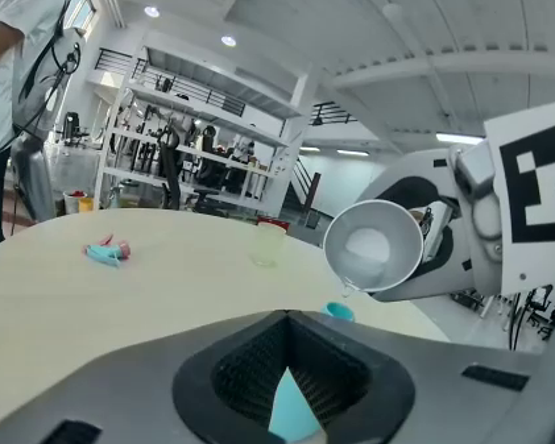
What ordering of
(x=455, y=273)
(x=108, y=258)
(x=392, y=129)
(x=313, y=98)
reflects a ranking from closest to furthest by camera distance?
(x=455, y=273) < (x=108, y=258) < (x=313, y=98) < (x=392, y=129)

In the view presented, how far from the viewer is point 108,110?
5139 mm

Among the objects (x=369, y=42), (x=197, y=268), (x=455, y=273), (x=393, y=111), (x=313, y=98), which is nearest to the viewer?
(x=455, y=273)

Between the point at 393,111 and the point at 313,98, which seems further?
the point at 393,111

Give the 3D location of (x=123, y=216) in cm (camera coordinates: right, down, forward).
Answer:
(-45.0, -1.3, 49.8)

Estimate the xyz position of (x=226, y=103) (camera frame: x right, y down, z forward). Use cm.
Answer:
(-197.1, -450.1, 673.1)

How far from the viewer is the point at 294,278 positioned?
0.500 metres

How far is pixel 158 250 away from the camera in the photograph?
407mm

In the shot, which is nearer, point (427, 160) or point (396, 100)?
point (427, 160)

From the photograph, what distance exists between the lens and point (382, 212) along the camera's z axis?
0.157 metres

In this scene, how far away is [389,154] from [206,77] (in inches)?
187.10

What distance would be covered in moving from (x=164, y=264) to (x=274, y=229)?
27.6cm

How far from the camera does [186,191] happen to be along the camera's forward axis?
179.2 cm

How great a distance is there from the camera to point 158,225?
0.533m

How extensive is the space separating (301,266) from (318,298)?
166 mm

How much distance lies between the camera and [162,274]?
1.097 ft

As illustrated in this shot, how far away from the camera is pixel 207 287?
0.349 m

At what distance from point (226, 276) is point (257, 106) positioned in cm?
256.5

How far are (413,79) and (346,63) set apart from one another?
96.5 cm

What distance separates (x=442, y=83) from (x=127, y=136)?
3.479 metres

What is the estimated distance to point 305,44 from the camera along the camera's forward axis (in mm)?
2116

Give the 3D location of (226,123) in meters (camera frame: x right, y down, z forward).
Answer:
(-0.569, -1.085, 2.006)

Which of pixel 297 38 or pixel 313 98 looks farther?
pixel 313 98
